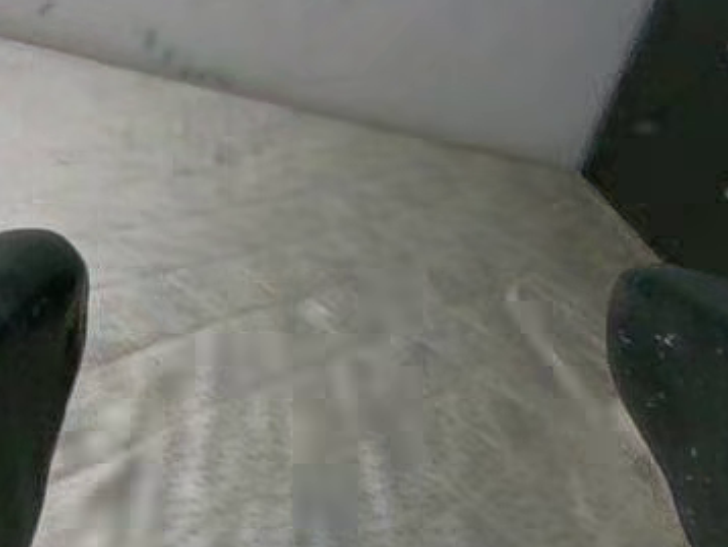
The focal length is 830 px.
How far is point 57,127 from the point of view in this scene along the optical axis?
1092 mm

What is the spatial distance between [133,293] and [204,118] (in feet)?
1.76

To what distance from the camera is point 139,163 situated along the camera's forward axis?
1.07 m

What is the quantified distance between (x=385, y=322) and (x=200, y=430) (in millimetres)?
299

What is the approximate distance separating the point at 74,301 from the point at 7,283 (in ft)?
0.04

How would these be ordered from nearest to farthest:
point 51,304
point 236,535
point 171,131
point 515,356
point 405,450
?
point 51,304 → point 236,535 → point 405,450 → point 515,356 → point 171,131

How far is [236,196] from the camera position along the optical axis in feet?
3.53

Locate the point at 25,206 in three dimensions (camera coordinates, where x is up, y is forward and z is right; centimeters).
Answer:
(7.4, 89.1, -37.5)

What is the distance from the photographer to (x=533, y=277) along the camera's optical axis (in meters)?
1.15

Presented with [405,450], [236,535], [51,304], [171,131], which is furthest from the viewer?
[171,131]

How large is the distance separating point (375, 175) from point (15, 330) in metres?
1.23

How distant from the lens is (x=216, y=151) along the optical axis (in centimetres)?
118.5

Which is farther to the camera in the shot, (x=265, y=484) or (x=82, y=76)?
(x=82, y=76)

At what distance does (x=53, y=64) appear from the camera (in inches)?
50.91

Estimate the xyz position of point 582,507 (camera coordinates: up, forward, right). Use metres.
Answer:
(-0.207, 0.763, 0.193)

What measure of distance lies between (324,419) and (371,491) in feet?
0.28

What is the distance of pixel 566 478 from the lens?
79.3 centimetres

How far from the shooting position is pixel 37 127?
1.07 meters

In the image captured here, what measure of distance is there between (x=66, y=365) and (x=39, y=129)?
42.28 inches

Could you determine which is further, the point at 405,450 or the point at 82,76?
the point at 82,76

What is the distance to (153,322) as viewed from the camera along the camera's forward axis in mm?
785

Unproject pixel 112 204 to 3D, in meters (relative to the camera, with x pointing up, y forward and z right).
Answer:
(0.082, 0.957, -0.296)

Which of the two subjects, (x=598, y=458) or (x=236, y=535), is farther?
(x=598, y=458)
